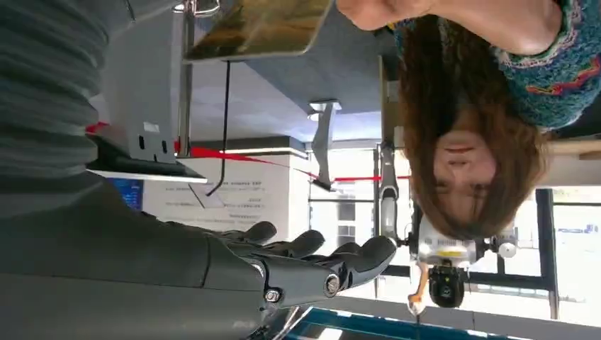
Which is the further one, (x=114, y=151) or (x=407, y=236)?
(x=407, y=236)

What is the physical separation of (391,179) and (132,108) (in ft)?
4.50

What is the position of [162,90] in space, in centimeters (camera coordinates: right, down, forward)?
(-53.9, -31.9, 118.7)

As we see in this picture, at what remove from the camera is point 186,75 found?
5.394 feet

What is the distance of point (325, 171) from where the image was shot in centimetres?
324.4

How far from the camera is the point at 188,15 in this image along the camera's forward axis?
1.68 m

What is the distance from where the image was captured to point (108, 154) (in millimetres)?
915

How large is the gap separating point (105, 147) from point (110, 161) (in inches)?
2.15

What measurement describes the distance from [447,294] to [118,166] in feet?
5.88

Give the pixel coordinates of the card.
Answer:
[259, 28]

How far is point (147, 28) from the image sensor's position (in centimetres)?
112.6

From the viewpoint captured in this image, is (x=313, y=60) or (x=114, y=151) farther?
(x=313, y=60)

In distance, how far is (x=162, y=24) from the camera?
1.18 meters

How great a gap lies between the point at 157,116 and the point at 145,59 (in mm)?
212

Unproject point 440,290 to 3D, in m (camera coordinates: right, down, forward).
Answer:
(0.815, 0.696, 1.782)

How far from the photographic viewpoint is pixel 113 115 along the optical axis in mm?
1047

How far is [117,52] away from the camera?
1.07m
